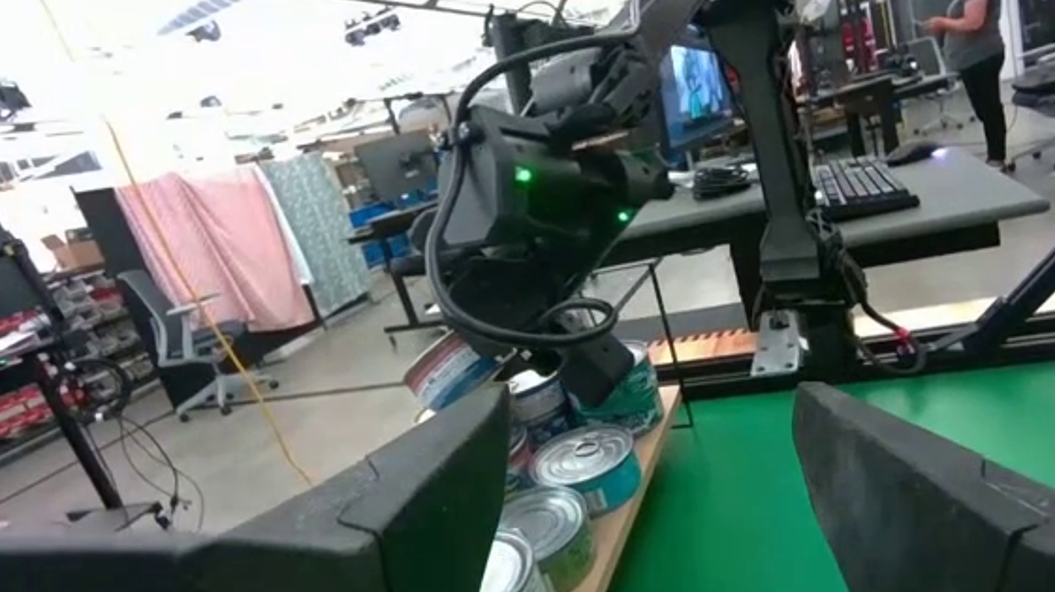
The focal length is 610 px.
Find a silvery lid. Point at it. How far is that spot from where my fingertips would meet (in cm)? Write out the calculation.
Where the fingertips would meet: at (656, 407), depth: about 11.0 cm
Silvery lid: at (587, 451), depth: about 48.3 cm
Forward = object depth - fingertip depth = 48.3 - 11.0 = 37.3 cm
Right of the fingertips: about -2.0 cm
Down from the fingertips: about 10.1 cm
Straight-line distance = sqrt(forward^2 + right^2 + down^2) = sqrt(37.3^2 + (-2.0)^2 + 10.1^2) = 38.7 cm
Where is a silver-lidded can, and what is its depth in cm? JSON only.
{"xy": [546, 510], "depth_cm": 41.9}
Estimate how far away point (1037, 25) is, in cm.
438.7
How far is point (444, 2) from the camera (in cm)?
408.9
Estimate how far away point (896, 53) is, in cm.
396.9
